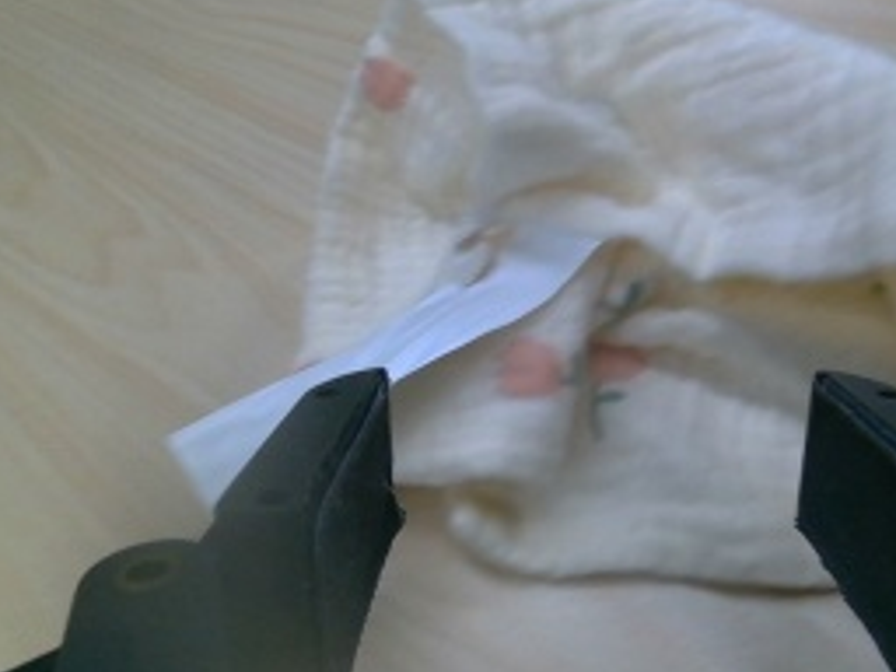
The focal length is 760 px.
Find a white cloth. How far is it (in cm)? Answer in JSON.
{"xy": [873, 229], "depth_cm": 12.4}
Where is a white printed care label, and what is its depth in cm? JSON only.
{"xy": [463, 313], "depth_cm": 15.9}
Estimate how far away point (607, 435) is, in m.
0.17
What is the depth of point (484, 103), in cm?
16.2
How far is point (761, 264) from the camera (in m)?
0.14
